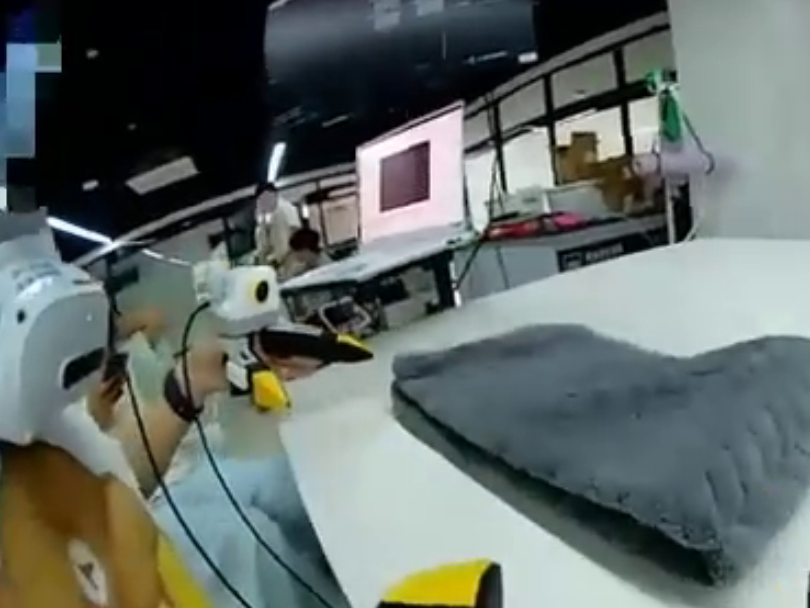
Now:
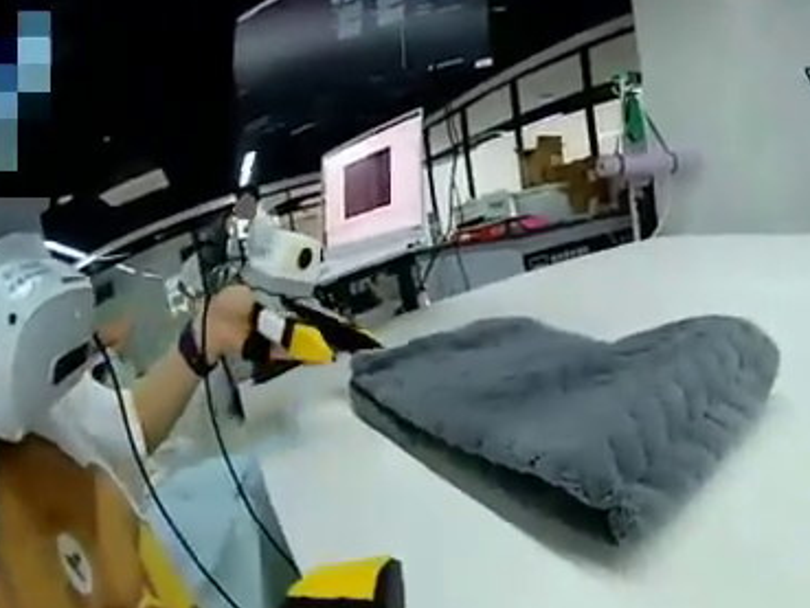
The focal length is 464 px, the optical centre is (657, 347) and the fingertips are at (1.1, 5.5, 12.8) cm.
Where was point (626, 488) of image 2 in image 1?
[726, 529]
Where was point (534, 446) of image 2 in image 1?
[620, 480]
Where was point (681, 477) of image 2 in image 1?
[777, 513]
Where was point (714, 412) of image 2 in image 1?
[804, 443]
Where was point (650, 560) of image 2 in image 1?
[747, 601]
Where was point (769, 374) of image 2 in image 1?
out of view
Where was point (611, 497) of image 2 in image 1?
[714, 540]
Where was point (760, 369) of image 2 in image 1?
out of view
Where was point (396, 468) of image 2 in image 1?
[449, 486]
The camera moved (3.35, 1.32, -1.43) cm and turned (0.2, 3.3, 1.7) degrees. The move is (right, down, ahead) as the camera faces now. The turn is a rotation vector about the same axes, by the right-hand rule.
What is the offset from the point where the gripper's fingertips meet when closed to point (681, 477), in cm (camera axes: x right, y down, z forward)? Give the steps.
Same point in image 1: (777, 513)
Lens distortion: too large to triangulate
Estimated depth ≈ 21.3 cm
Right of the camera = (x − centre x) × depth ÷ focal length = (681 − 657) × 21.3 ÷ 464 = 1.1 cm
Down from the camera = (y − centre y) × depth ÷ focal length = (477 − 347) × 21.3 ÷ 464 = 6.0 cm
Offset = (right, down, depth) − fingertips = (1.1, 6.0, 21.3) − (1.1, 5.5, 12.8) = (0.0, 0.5, 8.5) cm
Between the fingers? no
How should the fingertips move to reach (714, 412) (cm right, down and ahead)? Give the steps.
Same point in image 1: (804, 443)
Lens distortion: too large to triangulate
Estimated depth ≈ 25.0 cm
Right of the camera = (x − centre x) × depth ÷ focal length = (714 − 657) × 25.0 ÷ 464 = 3.1 cm
Down from the camera = (y − centre y) × depth ÷ focal length = (412 − 347) × 25.0 ÷ 464 = 3.5 cm
Offset = (right, down, depth) − fingertips = (3.1, 3.5, 25.0) − (1.1, 5.5, 12.8) = (2.0, -2.0, 12.2) cm
Between the fingers? no
